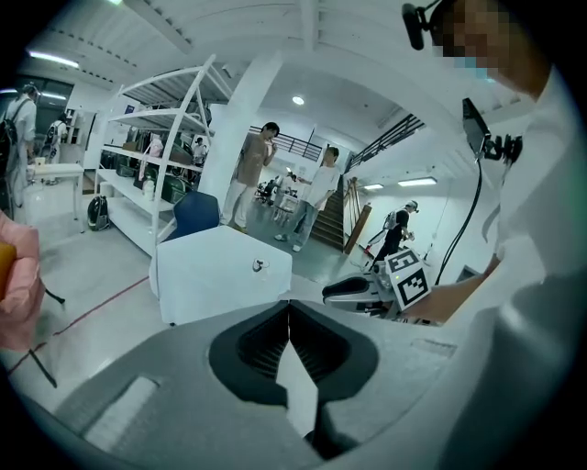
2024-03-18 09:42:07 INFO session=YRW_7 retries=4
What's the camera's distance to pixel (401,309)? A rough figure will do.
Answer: about 20 centimetres
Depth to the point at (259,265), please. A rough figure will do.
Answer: about 62 centimetres
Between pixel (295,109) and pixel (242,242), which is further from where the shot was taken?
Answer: pixel (295,109)
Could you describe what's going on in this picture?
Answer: A gripper with dark jaws is in the foreground, and someone in a pale top is close by on the right. Behind them is a bright indoor space with white shelving, a staircase and several people standing around. A white surface with a small dark item on it sits just beyond the jaws.
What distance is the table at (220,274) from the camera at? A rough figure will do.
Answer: about 59 centimetres
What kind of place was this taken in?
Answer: It was taken in a large, bright indoor workspace with a high white ceiling.
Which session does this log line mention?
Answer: YRW_7
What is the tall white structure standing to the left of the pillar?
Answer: A shelving rack
